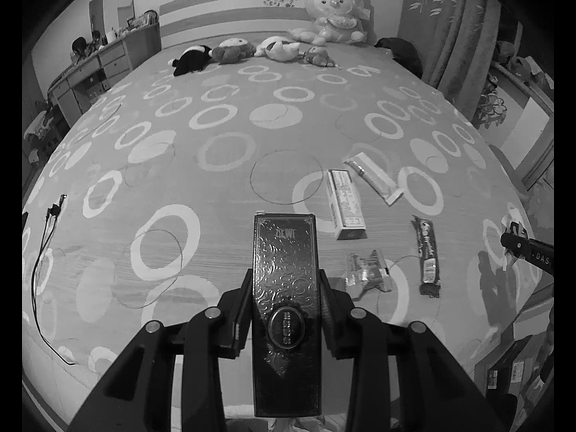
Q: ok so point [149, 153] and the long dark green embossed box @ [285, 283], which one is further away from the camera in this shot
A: point [149, 153]
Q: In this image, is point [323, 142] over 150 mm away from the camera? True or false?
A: true
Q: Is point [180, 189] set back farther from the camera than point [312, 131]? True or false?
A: false
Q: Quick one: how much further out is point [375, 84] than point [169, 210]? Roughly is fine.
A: 298 mm
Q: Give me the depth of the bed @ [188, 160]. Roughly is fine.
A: 307 mm
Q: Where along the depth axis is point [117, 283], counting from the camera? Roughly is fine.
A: 194 mm
